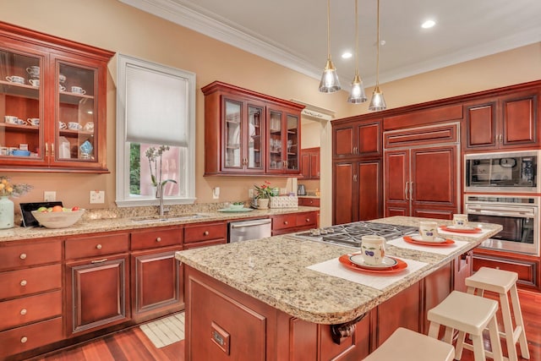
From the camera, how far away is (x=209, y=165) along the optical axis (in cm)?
328

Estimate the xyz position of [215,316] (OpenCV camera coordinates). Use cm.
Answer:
(-22, 54, 112)

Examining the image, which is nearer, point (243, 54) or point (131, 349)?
point (131, 349)

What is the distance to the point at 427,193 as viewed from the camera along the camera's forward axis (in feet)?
12.3

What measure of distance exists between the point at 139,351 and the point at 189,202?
4.99 ft

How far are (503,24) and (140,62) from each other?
4203 mm

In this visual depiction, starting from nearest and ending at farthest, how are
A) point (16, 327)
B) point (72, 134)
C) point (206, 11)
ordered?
point (16, 327) → point (72, 134) → point (206, 11)

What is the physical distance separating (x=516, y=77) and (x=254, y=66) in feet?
11.3

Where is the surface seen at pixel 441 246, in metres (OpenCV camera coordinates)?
(0.88, 0.34, 1.46)

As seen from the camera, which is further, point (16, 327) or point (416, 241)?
point (16, 327)

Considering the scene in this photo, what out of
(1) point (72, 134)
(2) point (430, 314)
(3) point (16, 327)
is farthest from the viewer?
(1) point (72, 134)

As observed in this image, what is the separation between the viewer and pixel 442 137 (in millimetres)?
3607

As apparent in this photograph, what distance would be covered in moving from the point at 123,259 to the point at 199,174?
4.38 ft

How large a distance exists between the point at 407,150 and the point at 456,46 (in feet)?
5.29

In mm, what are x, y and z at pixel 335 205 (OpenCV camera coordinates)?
(1123, 426, 4910)

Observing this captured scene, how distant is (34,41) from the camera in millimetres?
2086

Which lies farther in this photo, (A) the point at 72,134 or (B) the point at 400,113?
(B) the point at 400,113

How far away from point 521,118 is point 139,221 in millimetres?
4047

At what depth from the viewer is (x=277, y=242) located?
1.60 m

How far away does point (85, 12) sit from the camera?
8.40 ft

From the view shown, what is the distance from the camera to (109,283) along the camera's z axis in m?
2.15

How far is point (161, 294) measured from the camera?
2.41m

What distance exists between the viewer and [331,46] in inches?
154
